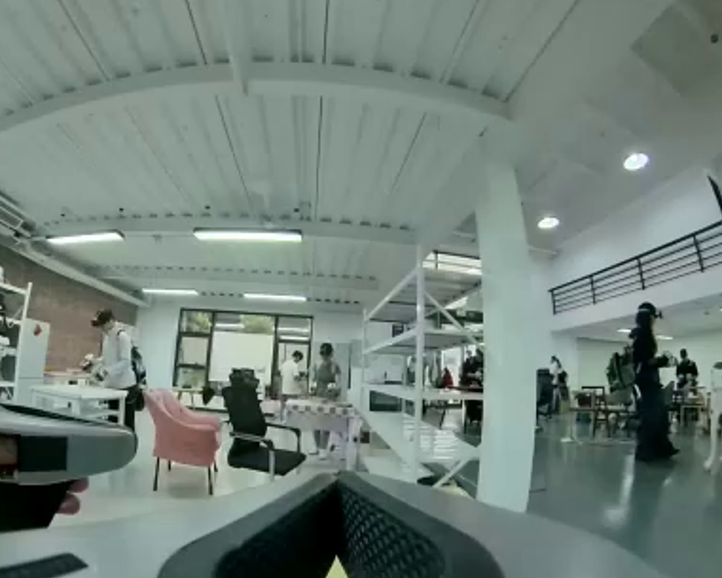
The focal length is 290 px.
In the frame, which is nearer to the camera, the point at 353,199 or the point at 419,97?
the point at 419,97

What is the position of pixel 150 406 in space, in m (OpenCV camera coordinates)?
(-1.810, 0.968, 1.945)

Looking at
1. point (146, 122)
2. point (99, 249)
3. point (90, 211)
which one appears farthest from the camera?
point (99, 249)

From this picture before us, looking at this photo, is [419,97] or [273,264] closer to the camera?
[419,97]

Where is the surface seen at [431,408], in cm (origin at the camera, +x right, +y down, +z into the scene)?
(159.6, 261.2, 592.2)

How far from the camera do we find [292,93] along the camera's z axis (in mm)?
1559

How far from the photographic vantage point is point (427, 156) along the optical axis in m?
2.356

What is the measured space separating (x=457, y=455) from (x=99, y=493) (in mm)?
2909

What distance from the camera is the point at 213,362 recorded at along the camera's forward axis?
4.603 m

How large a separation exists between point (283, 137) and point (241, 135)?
1.102 feet

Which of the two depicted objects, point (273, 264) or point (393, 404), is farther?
point (393, 404)

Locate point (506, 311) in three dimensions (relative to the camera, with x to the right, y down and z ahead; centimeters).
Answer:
(89.9, 12.2, 167.4)

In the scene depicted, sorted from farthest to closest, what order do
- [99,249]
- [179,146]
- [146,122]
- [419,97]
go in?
[99,249] > [179,146] > [146,122] > [419,97]

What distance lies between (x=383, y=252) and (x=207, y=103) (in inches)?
119.35

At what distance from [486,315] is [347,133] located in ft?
5.512

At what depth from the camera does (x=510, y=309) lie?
5.510 ft

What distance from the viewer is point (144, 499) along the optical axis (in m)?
1.580

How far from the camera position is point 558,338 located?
21.662ft

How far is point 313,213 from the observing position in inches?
129.26

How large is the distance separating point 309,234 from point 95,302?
5.043 metres

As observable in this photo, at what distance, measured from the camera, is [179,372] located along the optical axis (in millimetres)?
4464

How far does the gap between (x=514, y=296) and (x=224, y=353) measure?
4.675 m

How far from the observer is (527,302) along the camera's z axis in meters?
1.702
